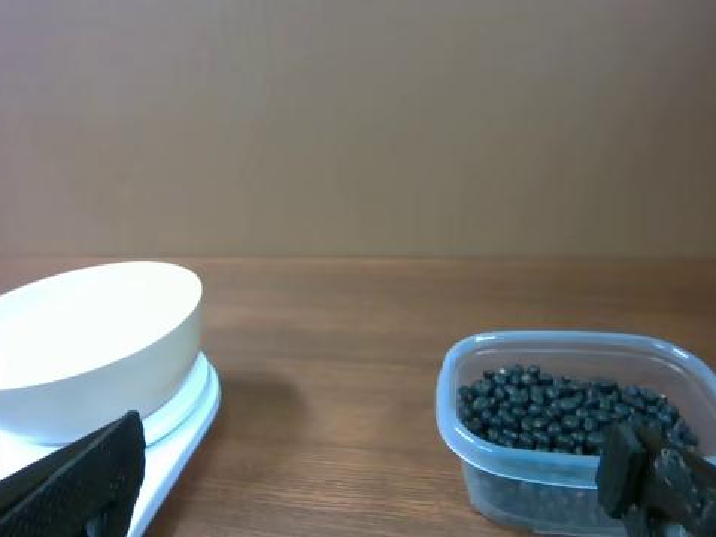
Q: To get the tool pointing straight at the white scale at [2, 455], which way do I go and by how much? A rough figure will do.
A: Adjust 26 centimetres to the left and 18 centimetres down.
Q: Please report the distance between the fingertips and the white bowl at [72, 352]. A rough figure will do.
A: 39 centimetres.
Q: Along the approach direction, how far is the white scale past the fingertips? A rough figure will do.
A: 17 centimetres in the pointing direction.
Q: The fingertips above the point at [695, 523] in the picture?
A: Yes.
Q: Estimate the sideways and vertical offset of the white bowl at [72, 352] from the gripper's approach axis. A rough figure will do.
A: In gripper coordinates, pointing the fingers straight at the white bowl at [72, 352] calls for a shift of 25 centimetres to the left and 15 centimetres down.
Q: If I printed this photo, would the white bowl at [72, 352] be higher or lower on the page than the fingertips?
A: The white bowl at [72, 352] is higher in the photo.
